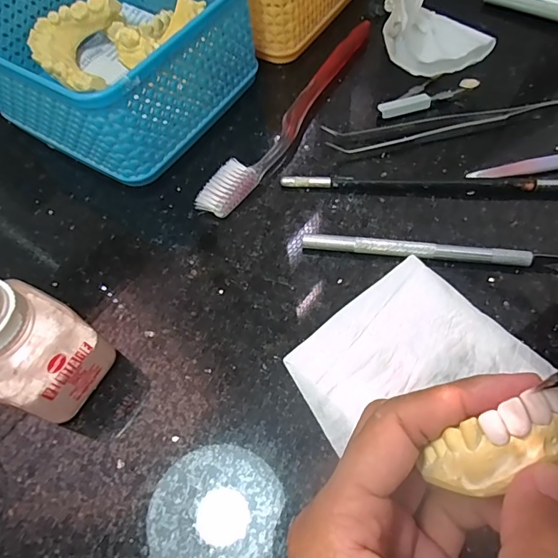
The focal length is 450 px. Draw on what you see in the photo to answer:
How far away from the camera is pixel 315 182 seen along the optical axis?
0.253 metres

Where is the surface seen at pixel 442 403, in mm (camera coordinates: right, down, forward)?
(50, 37, 131)

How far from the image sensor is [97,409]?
0.669ft

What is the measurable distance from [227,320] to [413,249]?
0.329ft

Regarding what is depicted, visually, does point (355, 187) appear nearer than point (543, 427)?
No

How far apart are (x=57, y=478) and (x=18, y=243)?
0.131 m

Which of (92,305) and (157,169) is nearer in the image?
(92,305)

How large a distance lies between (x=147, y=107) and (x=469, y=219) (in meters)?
0.180

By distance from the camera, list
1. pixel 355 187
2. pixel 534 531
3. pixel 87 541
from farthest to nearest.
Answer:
1. pixel 355 187
2. pixel 87 541
3. pixel 534 531

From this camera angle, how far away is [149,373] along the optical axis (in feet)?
0.691

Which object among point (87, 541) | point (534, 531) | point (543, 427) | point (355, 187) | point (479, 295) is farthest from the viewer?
point (355, 187)

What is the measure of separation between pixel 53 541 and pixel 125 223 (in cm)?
15.5

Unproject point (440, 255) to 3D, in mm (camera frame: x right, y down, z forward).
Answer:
(82, -12, 222)

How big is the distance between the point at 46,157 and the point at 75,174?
1.03 inches

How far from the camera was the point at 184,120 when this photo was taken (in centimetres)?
26.4

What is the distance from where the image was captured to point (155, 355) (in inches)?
8.46

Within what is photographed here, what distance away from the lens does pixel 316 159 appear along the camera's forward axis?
268mm

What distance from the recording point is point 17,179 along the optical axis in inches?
10.94

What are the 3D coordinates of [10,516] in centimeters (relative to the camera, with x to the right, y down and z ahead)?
(-10.8, 9.6, 18.4)

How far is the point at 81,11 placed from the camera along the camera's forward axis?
11.39 inches

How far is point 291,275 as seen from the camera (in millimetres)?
230

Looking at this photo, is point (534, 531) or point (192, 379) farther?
point (192, 379)
